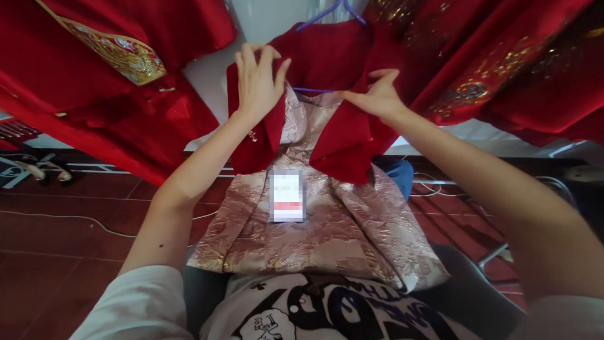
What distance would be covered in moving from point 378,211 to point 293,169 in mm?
226

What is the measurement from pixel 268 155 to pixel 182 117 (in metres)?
0.55

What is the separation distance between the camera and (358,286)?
24.4 cm

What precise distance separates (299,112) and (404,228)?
0.37 meters

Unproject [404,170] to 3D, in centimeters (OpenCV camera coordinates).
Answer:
(30.2, 0.2, 58.6)

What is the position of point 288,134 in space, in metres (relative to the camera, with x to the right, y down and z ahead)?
(-0.030, -0.103, 0.398)

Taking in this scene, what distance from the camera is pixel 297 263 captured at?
268 mm

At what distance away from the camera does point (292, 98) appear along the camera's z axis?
0.35m

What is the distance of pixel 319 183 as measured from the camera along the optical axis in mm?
465

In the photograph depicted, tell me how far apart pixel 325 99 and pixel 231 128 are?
0.24 m

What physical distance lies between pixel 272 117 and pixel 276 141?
65mm

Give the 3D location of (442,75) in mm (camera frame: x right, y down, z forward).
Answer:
(224, -203, 323)

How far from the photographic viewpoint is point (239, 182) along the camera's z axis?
460mm

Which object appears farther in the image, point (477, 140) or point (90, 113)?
point (477, 140)

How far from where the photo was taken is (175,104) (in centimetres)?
64.9

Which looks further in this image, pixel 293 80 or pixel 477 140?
pixel 477 140

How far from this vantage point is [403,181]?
56.3 cm

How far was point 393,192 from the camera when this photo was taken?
475 mm

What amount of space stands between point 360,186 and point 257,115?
33.6 cm

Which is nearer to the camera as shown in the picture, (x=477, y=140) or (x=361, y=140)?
(x=361, y=140)

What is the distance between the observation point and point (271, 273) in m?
0.28
